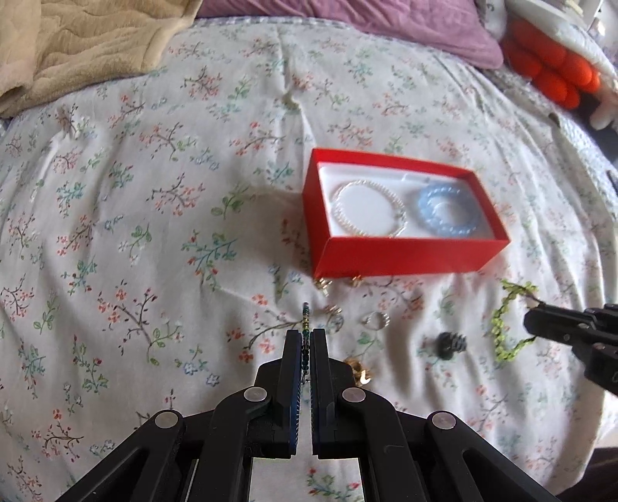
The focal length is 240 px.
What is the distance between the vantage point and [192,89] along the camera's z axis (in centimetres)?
31.8

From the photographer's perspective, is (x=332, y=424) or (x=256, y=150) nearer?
(x=332, y=424)

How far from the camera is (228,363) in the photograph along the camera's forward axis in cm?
18.8

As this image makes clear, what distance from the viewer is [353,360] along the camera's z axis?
20.9 centimetres

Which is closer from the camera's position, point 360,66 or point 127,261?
point 127,261

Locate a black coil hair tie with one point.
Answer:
(450, 343)

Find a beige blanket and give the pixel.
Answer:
[85, 46]

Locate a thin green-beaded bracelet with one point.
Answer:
(305, 313)

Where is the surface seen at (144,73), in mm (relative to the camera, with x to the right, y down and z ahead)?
(-244, -276, 299)

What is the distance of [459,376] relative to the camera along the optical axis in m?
0.211

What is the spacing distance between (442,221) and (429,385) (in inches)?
5.79

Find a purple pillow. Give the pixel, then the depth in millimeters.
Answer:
(386, 23), 466 millimeters

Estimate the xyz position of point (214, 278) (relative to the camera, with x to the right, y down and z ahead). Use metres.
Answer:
(-0.074, 0.015, 0.213)

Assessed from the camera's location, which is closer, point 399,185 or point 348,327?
point 348,327

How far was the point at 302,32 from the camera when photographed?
1.229ft

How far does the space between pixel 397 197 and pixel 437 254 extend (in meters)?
0.064

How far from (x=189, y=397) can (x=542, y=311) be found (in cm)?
25.3

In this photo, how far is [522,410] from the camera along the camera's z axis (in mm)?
194

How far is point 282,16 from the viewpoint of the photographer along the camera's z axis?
0.411 meters

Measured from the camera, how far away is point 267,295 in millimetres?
216

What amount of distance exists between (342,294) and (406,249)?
0.063 m

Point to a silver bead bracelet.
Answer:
(368, 210)

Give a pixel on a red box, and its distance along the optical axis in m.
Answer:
(401, 254), 0.213 m
